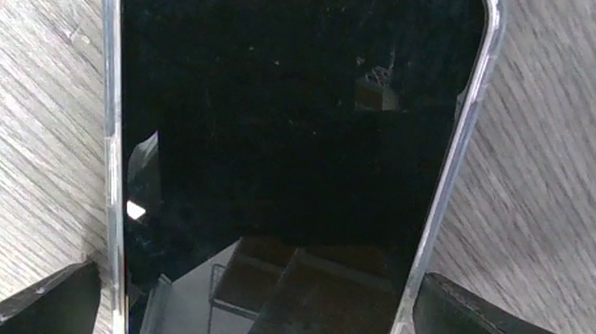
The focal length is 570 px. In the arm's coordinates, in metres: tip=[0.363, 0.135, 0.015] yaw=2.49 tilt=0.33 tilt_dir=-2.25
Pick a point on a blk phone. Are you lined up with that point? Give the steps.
Blk phone: at (300, 38)
Going straight down, the gripper lands at: (252, 278)
Error right in the image ≈ 0.010 m
Error up in the image ≈ 0.064 m
Image right, in the arm's axes = (cos(yaw), sin(yaw)) = (cos(2.49), sin(2.49)) = (-0.795, 0.606)
Image up, in the arm's axes = (-sin(yaw), cos(yaw)) = (-0.606, -0.795)
Move = error right × image right + error up × image up = 0.010 × (-0.795, 0.606) + 0.064 × (-0.606, -0.795) = (-0.047, -0.045) m
Goal = tip + move = (0.363, 0.135) + (-0.047, -0.045) = (0.316, 0.090) m
Length of the move = √((-0.047)² + (-0.045)²) = 0.065 m
Lined up (within 0.02 m)? 0.065 ≥ 0.02, so no
